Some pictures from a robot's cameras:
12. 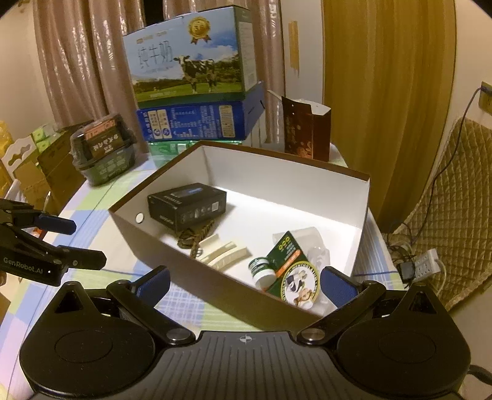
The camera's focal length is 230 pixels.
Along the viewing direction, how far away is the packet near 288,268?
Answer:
Depth: 29.6cm.
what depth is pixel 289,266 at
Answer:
29.4cm.
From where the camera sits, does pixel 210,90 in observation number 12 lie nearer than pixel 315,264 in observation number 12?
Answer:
No.
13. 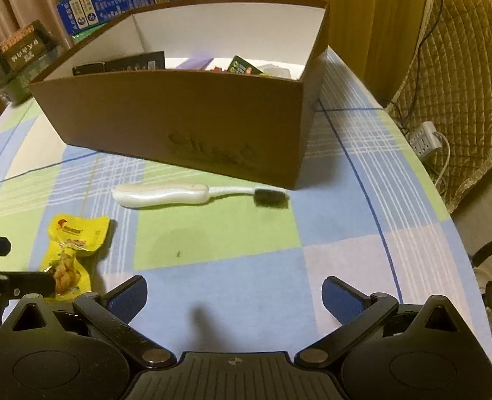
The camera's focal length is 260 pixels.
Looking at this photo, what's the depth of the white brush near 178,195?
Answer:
I'd say 24.3cm.
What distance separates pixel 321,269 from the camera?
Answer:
Roughly 20.3cm.
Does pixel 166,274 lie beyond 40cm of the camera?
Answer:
No.
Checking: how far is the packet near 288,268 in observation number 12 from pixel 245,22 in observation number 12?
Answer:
~44.6cm
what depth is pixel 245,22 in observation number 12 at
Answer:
Depth: 33.3cm.
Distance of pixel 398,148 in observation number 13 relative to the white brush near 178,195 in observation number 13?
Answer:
Looks like 24.8cm.
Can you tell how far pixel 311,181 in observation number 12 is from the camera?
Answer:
The camera is 38.0cm from pixel 311,181 in observation number 12.
